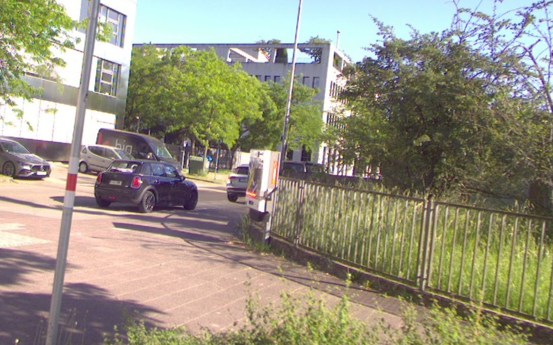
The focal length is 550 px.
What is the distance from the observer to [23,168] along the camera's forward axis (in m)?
20.2

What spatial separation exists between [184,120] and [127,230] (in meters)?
29.1

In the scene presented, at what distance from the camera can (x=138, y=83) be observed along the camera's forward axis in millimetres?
48604

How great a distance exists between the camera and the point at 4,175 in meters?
21.1

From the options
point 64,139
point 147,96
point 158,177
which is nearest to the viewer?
point 158,177

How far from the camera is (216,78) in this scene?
38066 mm

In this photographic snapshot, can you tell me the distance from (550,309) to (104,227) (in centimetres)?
708

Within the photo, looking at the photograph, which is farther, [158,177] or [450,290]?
[158,177]

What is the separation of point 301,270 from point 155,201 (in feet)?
26.6

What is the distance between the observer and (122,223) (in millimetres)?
10934

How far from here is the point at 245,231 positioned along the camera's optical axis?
39.3 ft

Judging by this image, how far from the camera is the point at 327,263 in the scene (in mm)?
8226

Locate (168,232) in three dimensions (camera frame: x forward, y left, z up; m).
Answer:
(10.33, 2.07, -1.12)

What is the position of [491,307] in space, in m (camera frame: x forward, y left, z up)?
(6.37, -2.26, -1.39)

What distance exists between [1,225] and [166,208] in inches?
325

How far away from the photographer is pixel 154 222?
40.0 feet

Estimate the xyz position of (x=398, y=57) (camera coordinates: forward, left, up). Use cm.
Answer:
(1397, -291, 271)

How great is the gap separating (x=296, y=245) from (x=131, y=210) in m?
7.13

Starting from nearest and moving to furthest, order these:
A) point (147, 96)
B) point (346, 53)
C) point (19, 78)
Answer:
point (346, 53) < point (19, 78) < point (147, 96)

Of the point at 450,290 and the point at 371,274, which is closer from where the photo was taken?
the point at 450,290

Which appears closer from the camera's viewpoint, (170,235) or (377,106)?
(170,235)

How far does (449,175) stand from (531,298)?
31.1 feet

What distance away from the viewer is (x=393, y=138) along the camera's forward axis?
50.8 feet
